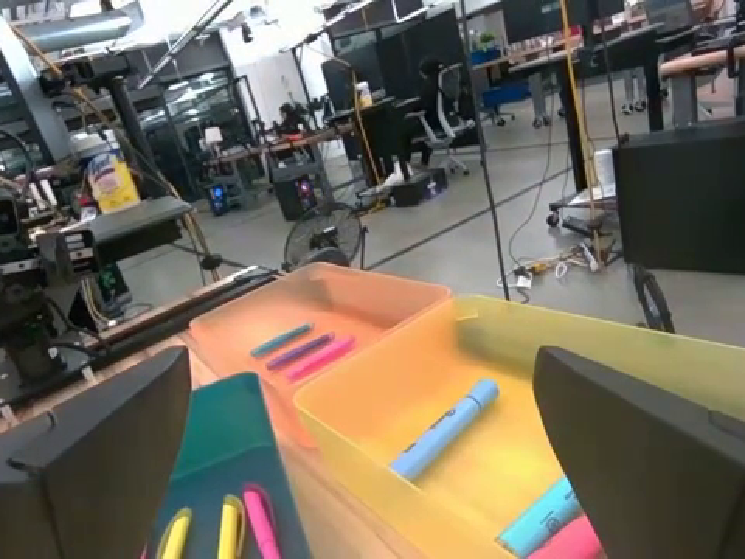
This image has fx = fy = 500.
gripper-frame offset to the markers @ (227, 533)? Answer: 70mm left, 213mm down, 153mm forward
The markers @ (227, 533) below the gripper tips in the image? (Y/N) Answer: Y
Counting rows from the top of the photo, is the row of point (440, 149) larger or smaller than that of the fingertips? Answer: smaller
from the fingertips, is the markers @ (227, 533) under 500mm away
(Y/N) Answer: Y
